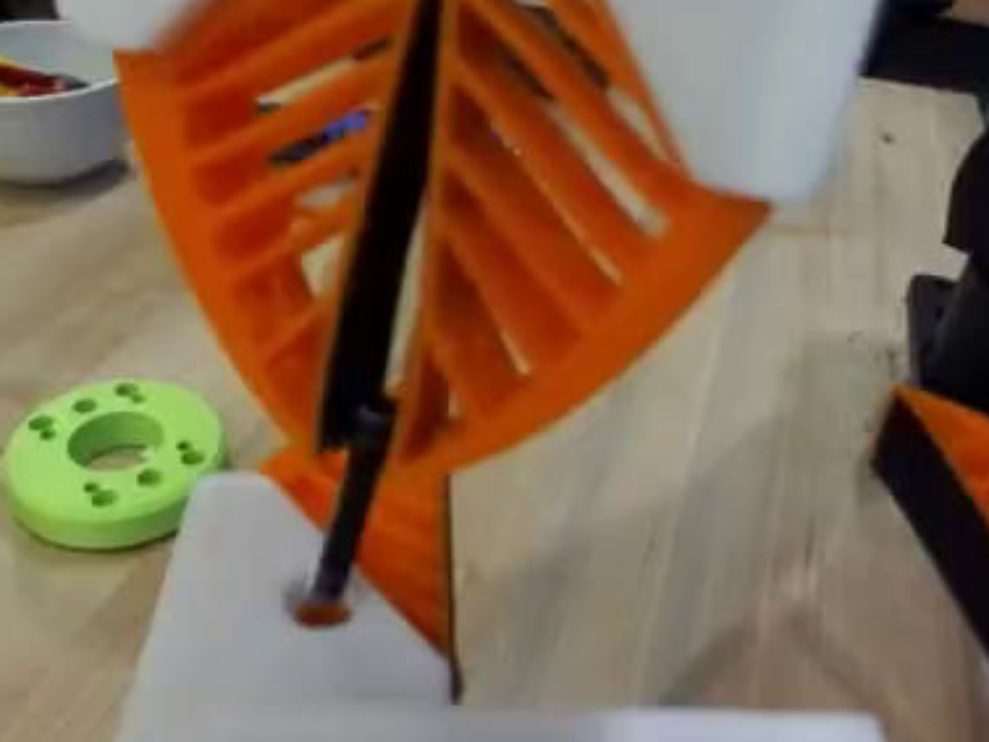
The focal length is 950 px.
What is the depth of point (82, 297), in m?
0.52
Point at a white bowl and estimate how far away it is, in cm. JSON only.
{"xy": [19, 137], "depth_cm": 56.5}
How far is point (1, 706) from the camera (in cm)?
31.6
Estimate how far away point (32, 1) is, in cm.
293.7
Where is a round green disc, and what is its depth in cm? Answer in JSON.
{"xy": [114, 449], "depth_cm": 41.6}
